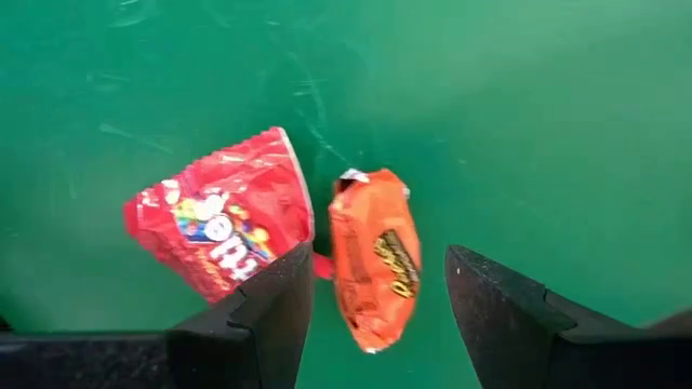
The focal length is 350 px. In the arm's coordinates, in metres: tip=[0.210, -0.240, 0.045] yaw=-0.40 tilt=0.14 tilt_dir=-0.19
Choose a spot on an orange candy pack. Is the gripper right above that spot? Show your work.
Orange candy pack: pixel (375, 243)
Spot straight below the gripper: (368, 231)
Offset right in the picture ≈ 0.003 m
Offset up in the picture ≈ -0.005 m
Picture right, in the arm's axes = (cos(yaw), sin(yaw)) = (cos(-0.40), sin(-0.40)) = (0.921, -0.389)
Picture up, in the arm's axes = (-sin(yaw), cos(yaw)) = (0.389, 0.921)
Move = offset right × picture right + offset up × picture up = 0.003 × (0.921, -0.389) + (-0.005) × (0.389, 0.921) = (0.001, -0.006) m
Target = tip + move = (0.210, -0.240) + (0.001, -0.006) = (0.211, -0.246) m
Length of the move = √(0.001² + (-0.006)²) = 0.006 m
Lined up (within 0.02 m)? 0.006 < 0.02, so yes
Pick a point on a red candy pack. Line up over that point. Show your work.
Red candy pack: pixel (220, 219)
Spot straight below the gripper: (368, 231)
Offset right in the picture ≈ -0.055 m
Offset up in the picture ≈ 0.003 m
Picture right, in the arm's axes = (cos(yaw), sin(yaw)) = (cos(-0.40), sin(-0.40)) = (0.921, -0.389)
Picture up, in the arm's axes = (-sin(yaw), cos(yaw)) = (0.389, 0.921)
Move = offset right × picture right + offset up × picture up = -0.055 × (0.921, -0.389) + 0.003 × (0.389, 0.921) = (-0.049, 0.024) m
Target = tip + move = (0.210, -0.240) + (-0.049, 0.024) = (0.161, -0.216) m
Length of the move = √((-0.049)² + 0.024²) = 0.055 m
Lined up to begin with (within 0.02 m)? 0.055 ≥ 0.02, so no
